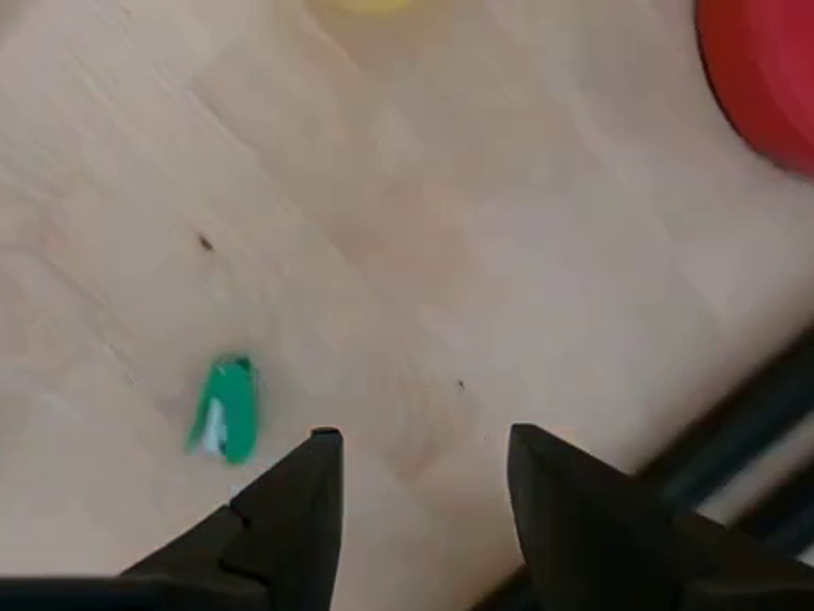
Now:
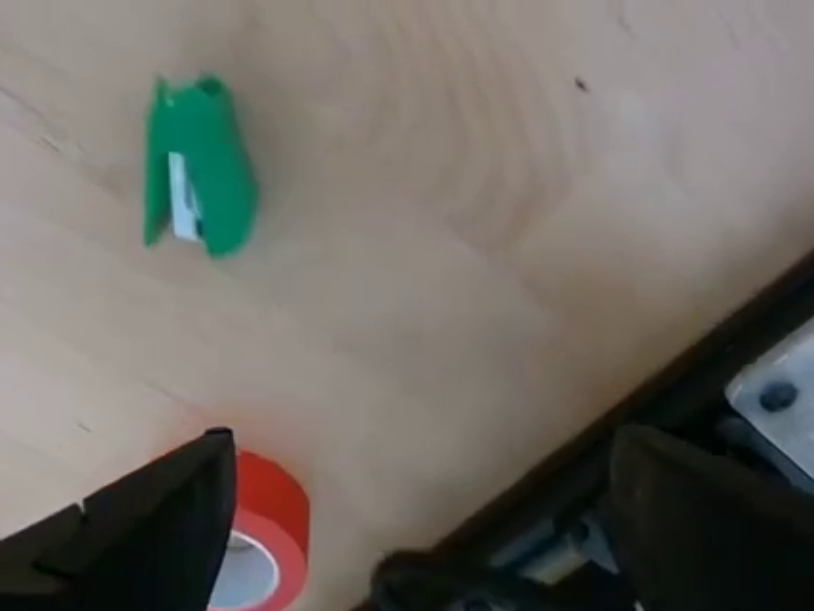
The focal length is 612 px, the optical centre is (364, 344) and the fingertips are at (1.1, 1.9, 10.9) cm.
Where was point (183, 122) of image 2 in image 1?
[226, 383]
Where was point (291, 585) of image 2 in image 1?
out of view
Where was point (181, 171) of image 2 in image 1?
[217, 410]
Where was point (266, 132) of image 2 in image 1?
[271, 391]
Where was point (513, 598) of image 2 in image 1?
out of view
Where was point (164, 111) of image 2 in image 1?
[216, 375]
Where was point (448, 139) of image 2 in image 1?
[381, 408]
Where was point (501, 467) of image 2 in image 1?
out of view
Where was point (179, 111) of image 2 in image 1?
[225, 376]
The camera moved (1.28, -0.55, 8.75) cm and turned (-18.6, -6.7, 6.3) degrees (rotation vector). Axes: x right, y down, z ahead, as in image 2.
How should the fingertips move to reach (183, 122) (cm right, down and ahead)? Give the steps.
Match in image 1: (226, 383)
Lens distortion: small
With the camera's turn undone = (226, 383) rotated by (18.6, 6.7, -6.3) degrees = (291, 193)
Disparity in x = 291 - 183 = 108 px
Pixels from centre = 291 - 364 = -73 px
Depth = (focal length * move right - pixels from centre * move ahead) / disparity = (612 * 1.28 - (-73) * 8.75) / 108 = (783.36 - (-638.75)) / 108 = 1422.11 / 108 = 13.2 cm
Right of the camera = (x - centre x) * depth / focal length = (183 - 364) * 13.2 / 612 = -3.9 cm
Down from the camera = (y - centre y) * depth / focal length = (122 - 344) * 13.2 / 612 = -4.8 cm
Offset = (right, down, depth) - fingertips = (-3.9, -4.8, 13.2) - (1.1, 1.9, 10.9) = (-5.0, -6.7, 2.3) cm
Is that point where the fingertips would close? no
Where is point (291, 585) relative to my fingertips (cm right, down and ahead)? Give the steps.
Match in image 1: out of view, so can't triangulate
Estimated depth: about 19.8 cm
Right of the camera = (x - centre x) * depth / focal length = (291 - 364) * 19.8 / 612 = -2.4 cm
Down from the camera = (y - centre y) * depth / focal length = (585 - 344) * 19.8 / 612 = 7.8 cm
Offset = (right, down, depth) - fingertips = (-2.4, 7.8, 19.8) - (1.1, 1.9, 10.9) = (-3.5, 5.9, 8.9) cm
Is that point where the fingertips would close? no
